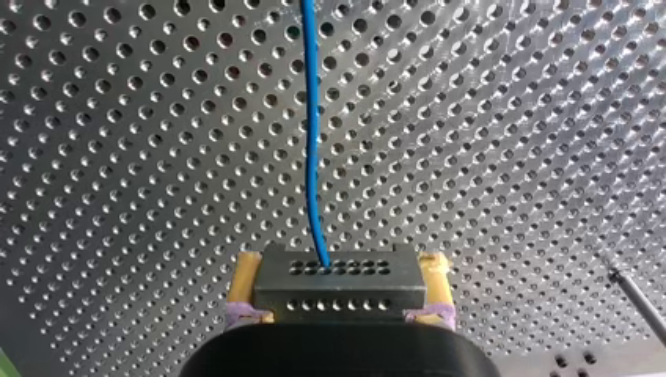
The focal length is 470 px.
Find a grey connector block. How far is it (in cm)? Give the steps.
Position in the image: (338, 288)
Edge pixels: (253, 283), (423, 283)
Span in pixels = 423 - 253 = 170 px
Physical span ≈ 4.1 cm
Distance = focal length × physical span / span in pixels = 470 × 4.1 / 170 = 11.3 cm
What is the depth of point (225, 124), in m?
0.312
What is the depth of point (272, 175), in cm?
33.6
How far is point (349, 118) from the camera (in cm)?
31.5
